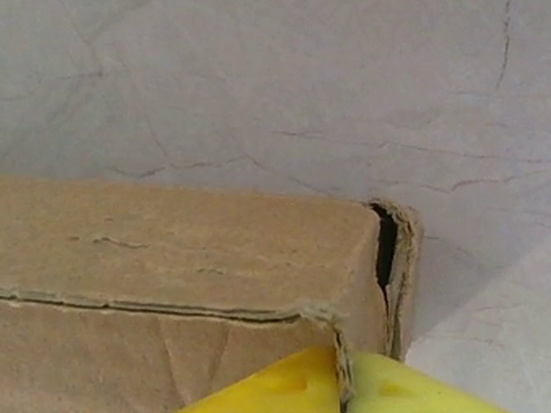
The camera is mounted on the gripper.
- between pixel [17, 96] and pixel [426, 392] which is further from camera
= pixel [17, 96]
- what is distance of pixel [228, 160] to the camera
Report lengths in inches.
= 11.3
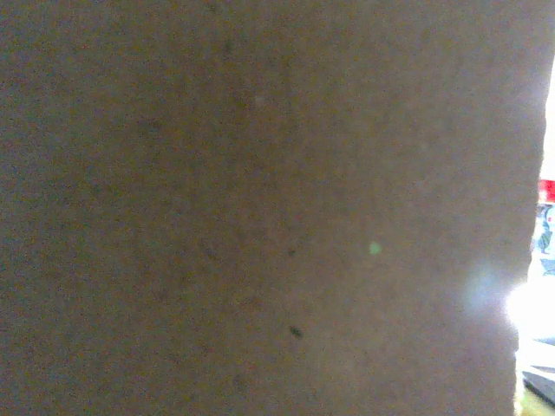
- between pixel [186, 387] and pixel [551, 198] which is further from camera
= pixel [551, 198]
- what is distance of pixel [210, 398] to the camera
Report lengths in inches.
= 1.5
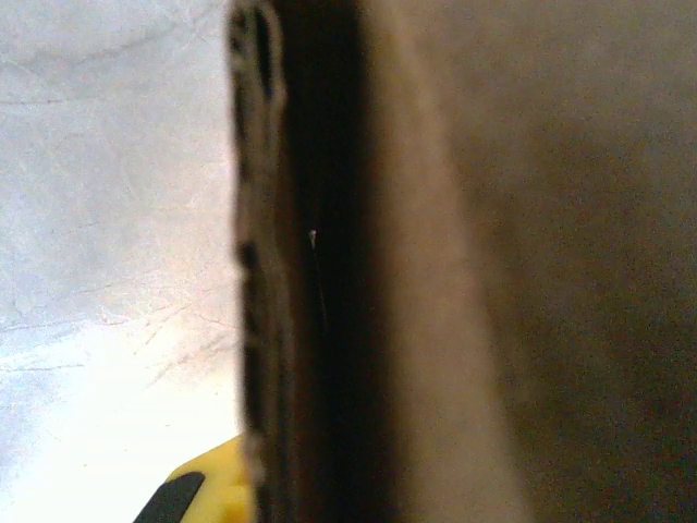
- between pixel [69, 245] and pixel [228, 275] which is further from camera
= pixel [228, 275]
- what is distance of pixel [150, 145] to the camera
Report lengths in inches.
= 8.4
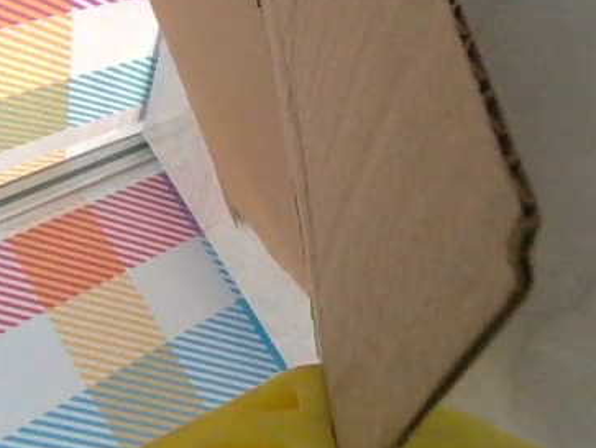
- between pixel [94, 294] and pixel [320, 442] which is further from camera
= pixel [94, 294]
- what is distance of pixel [506, 110] to the camera
Report lengths in inches.
= 11.5
